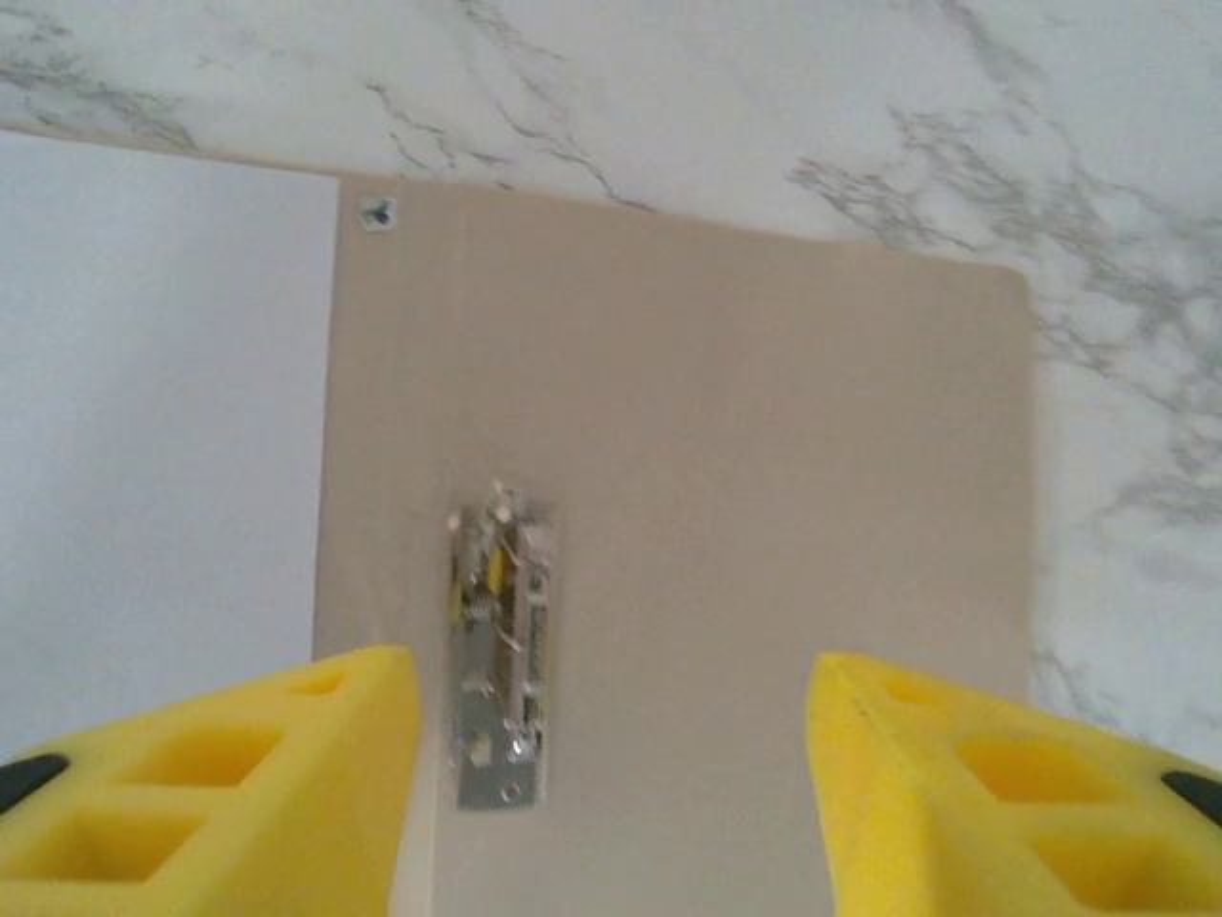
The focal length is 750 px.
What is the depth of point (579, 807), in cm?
25.2
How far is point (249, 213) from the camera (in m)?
0.230
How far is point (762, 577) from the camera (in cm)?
27.3
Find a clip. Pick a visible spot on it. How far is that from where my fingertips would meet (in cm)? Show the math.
Where the fingertips would meet: pixel (615, 688), depth ≈ 9.5 cm
Clip: pixel (501, 652), depth ≈ 24.4 cm
Forward = object depth - fingertip depth = 24.4 - 9.5 = 14.9 cm
Right of the fingertips ≈ -3.6 cm
Down from the fingertips ≈ 3.5 cm
Straight-line distance = √(forward² + right² + down²) = √(14.9² + (-3.6)² + 3.5²) = 15.7 cm
